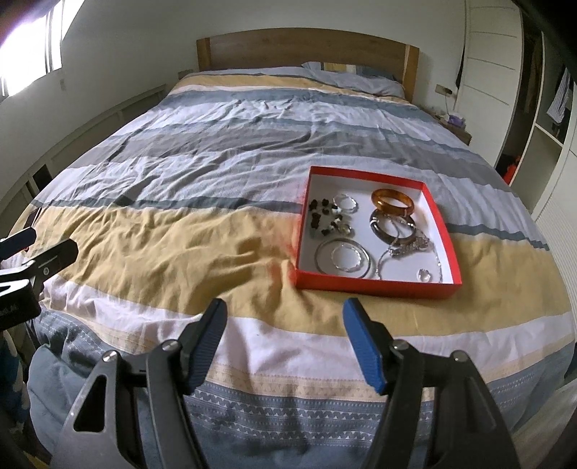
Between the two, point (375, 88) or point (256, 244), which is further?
point (375, 88)

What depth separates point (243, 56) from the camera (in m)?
1.306

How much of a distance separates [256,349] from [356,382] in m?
0.095

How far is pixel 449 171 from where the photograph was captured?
1.401 feet

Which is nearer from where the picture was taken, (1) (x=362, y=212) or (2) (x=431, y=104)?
(1) (x=362, y=212)

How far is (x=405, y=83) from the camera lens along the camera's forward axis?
1.246m

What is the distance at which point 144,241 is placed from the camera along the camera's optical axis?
27.6 cm

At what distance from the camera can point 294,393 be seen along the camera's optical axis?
161mm

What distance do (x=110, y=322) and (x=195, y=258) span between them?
132mm

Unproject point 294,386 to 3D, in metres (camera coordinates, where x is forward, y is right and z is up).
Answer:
(0.164, 0.008, -0.125)

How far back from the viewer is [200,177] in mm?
384

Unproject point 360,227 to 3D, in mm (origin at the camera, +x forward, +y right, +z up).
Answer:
(304, 108, 23)

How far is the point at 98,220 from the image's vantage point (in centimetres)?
31.2

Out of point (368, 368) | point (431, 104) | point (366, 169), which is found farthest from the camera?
point (431, 104)

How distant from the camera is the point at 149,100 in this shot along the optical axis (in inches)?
56.36

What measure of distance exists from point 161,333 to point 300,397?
0.472ft

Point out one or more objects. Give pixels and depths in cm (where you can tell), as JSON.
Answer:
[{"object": "silver chain", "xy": [411, 249]}, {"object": "grey bangle", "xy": [392, 226]}, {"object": "amber bangle", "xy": [393, 200]}, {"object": "red tray", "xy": [375, 284], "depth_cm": 21.2}, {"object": "small ring", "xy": [424, 275]}]

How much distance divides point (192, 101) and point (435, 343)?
1.317m
